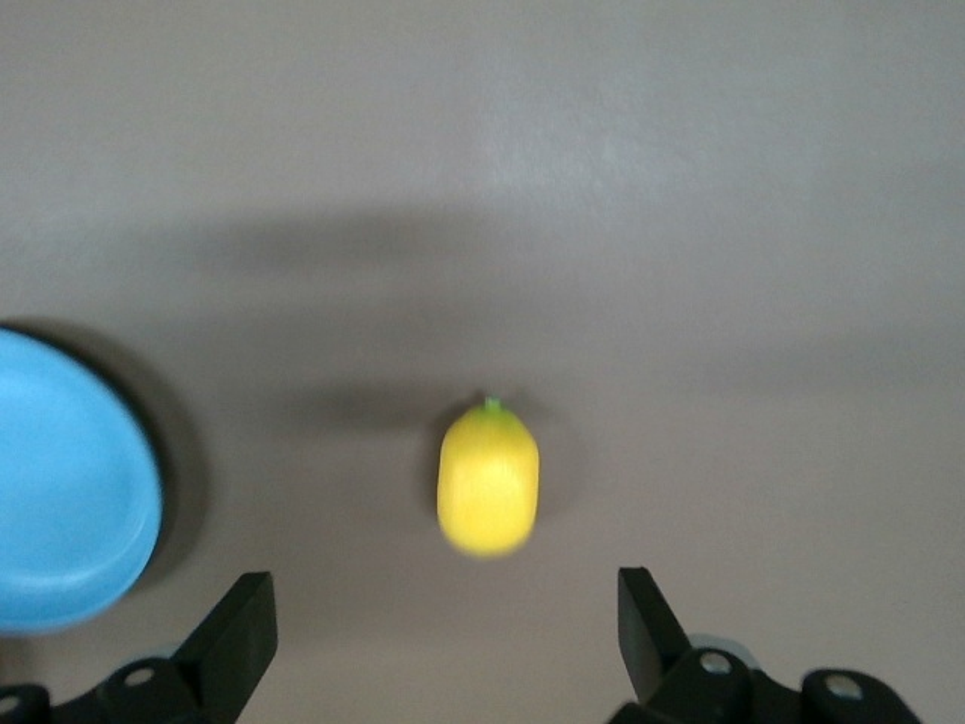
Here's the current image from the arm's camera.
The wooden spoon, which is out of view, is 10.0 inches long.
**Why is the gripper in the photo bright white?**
It isn't white; it's black.

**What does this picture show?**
A rounded yellow object with a greenish tip sits between a round blue dish and the black fingers of a gripper, on a plain grey surface.

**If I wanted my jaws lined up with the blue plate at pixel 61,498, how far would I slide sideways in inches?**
10.2 inches left

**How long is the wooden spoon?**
10.0 inches

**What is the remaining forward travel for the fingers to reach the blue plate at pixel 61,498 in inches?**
~8.1 inches

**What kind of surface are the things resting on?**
They are on a plain, smooth grey surface.

